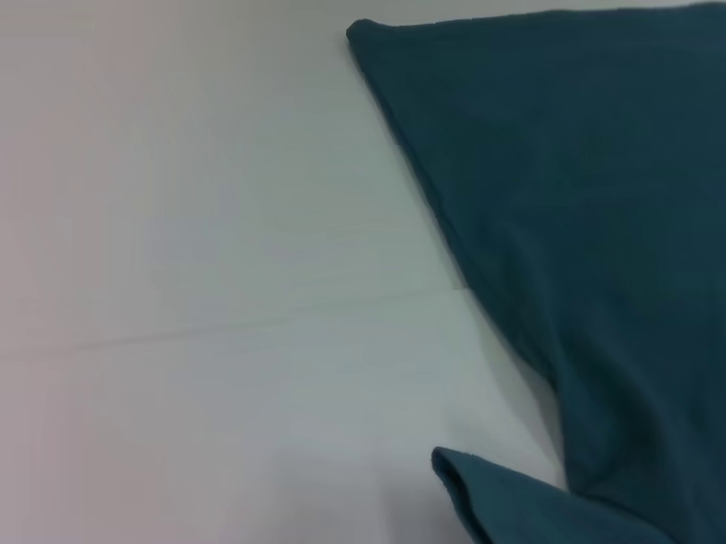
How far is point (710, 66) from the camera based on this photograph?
1.716 feet

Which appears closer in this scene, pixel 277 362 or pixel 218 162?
pixel 277 362

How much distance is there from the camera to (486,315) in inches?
13.46

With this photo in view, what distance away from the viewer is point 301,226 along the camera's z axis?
38.3cm

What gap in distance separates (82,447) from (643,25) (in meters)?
0.519

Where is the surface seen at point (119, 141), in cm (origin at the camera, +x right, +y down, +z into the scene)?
(-14.6, -8.4, 43.1)

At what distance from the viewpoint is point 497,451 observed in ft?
0.943

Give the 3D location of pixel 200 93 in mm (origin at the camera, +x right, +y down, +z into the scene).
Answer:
(-106, -125, 474)

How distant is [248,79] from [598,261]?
0.890 feet

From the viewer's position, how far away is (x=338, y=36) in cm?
54.1

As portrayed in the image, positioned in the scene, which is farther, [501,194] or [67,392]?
[501,194]

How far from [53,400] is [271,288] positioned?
0.111 meters

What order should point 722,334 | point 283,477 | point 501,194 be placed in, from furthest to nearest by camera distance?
1. point 501,194
2. point 722,334
3. point 283,477

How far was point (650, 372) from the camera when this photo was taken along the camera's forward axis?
31.6 centimetres

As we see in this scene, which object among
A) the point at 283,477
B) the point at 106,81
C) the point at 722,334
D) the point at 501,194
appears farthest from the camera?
the point at 106,81

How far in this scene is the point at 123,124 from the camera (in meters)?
0.444

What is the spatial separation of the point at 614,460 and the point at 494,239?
0.135 metres

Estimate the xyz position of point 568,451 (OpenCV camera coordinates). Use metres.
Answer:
(0.089, 0.073, 0.288)

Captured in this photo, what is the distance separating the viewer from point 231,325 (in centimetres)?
33.1

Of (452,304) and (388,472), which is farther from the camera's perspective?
(452,304)

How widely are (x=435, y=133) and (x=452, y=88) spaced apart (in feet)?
0.187

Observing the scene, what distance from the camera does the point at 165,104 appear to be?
1.514 ft

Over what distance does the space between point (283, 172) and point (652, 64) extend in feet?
0.988
